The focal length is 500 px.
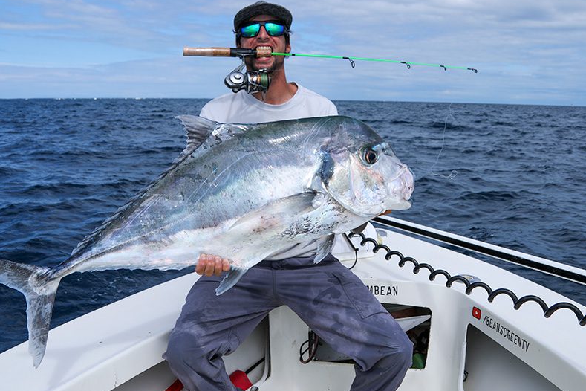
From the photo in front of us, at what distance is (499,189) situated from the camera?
42.3 feet

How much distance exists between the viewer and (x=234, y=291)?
295cm

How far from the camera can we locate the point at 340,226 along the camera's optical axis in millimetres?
2278

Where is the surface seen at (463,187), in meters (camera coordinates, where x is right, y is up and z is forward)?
(4.44, 0.21, 13.09)

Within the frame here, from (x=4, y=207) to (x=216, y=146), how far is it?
9.21 metres

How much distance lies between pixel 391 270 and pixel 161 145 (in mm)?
18668

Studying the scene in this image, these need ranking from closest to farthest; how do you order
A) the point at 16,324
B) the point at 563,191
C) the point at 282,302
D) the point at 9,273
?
1. the point at 9,273
2. the point at 282,302
3. the point at 16,324
4. the point at 563,191

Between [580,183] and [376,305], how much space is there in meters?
13.7

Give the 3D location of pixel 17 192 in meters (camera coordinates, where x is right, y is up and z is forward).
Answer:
(-6.26, 0.08, 11.28)

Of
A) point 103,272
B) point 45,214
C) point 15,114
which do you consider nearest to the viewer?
point 103,272

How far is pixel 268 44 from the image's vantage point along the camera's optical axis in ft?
11.0

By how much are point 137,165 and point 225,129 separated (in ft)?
45.5

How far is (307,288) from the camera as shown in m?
2.94

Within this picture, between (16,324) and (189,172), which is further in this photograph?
(16,324)

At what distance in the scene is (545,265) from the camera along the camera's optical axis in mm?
3036

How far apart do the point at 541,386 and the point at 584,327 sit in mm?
433

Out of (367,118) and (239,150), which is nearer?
(239,150)

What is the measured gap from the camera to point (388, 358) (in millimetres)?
2677

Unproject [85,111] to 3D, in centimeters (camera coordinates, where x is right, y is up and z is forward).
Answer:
(-2474, 1007, 5910)

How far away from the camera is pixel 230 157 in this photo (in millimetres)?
2362

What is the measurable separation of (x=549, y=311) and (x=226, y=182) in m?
1.90

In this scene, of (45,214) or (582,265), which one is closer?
(582,265)

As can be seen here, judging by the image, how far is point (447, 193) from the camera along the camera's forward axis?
40.6 ft
